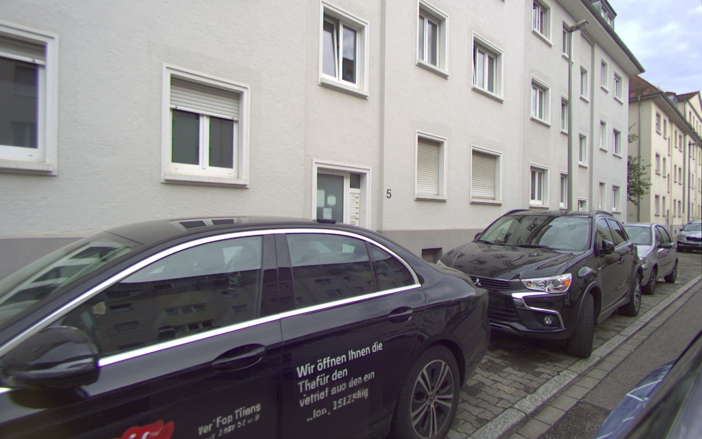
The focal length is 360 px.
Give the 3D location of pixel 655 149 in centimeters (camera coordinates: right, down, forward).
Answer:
(2255, -464, 2647)

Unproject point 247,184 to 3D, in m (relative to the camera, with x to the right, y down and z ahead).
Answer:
(-1.60, -0.47, 5.88)

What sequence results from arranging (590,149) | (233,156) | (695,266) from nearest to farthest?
(233,156) → (695,266) → (590,149)

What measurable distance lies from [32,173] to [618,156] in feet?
82.1

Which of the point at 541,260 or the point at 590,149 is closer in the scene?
the point at 541,260

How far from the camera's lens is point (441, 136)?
926cm

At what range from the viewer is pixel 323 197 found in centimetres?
725

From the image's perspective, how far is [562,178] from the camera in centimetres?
1558

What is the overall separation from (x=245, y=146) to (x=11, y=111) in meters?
2.81

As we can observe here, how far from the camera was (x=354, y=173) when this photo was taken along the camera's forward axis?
309 inches

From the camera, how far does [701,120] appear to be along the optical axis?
135 ft

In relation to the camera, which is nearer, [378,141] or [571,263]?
[571,263]

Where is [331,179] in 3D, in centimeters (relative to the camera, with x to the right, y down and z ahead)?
(-30, -70, 740)

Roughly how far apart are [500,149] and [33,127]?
1101cm

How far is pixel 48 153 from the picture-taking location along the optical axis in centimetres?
430

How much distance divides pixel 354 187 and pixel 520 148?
7005mm

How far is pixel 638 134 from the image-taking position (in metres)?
23.5

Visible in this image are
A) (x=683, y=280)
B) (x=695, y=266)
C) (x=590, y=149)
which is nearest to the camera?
(x=683, y=280)

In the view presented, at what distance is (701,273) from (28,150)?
15.8 m

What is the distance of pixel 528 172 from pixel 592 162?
24.9ft

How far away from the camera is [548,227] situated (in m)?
6.63

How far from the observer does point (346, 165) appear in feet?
24.2
